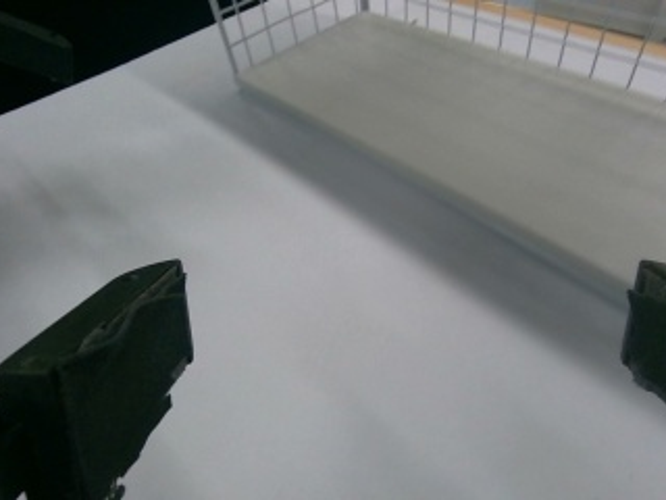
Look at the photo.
Q: Compare the depth of pixel [612, 305] and pixel [248, 255]; which is closer to the camera?
A: Pixel [612, 305].
Q: is the camera less than 0.44 metres away from pixel [200, 288]
A: Yes.
Q: How much farther from the camera is pixel [196, 161] than pixel [423, 434], in m?
A: Around 0.151 metres.
Q: Using depth, how far is pixel [248, 255] from pixel [196, 161], in m?
A: Around 0.108 metres.
Q: Say whether pixel [452, 80] sits closer to the lens than pixel [479, 476] does.
A: No.
